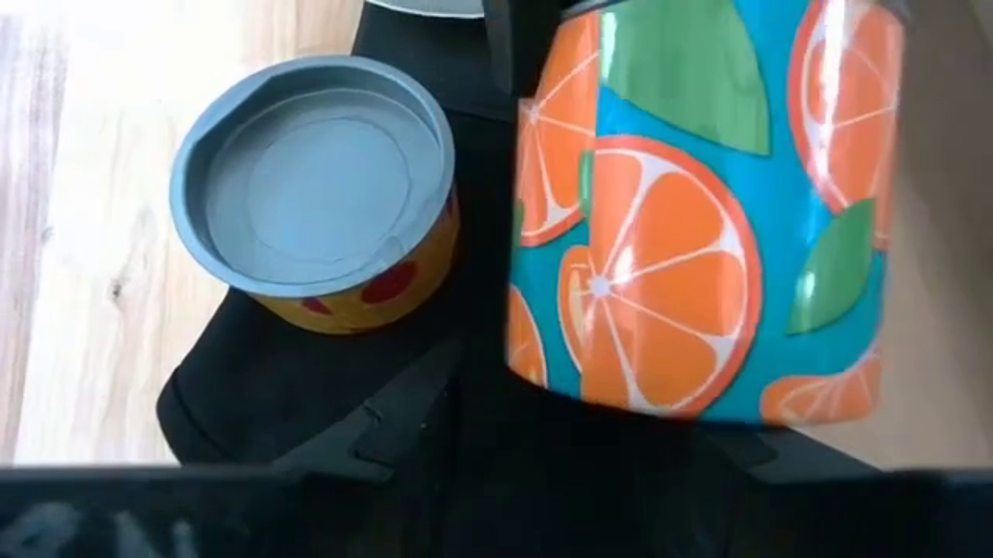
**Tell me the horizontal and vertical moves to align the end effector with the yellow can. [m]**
left 0.051 m, up 0.032 m

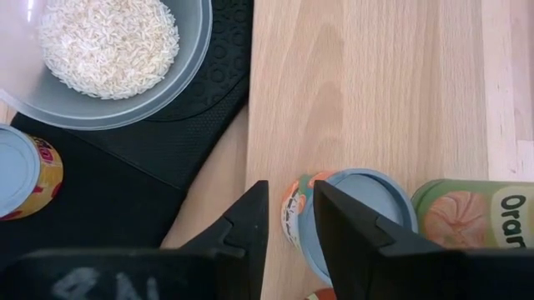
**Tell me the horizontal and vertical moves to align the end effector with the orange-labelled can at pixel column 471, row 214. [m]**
right 0.109 m, down 0.034 m

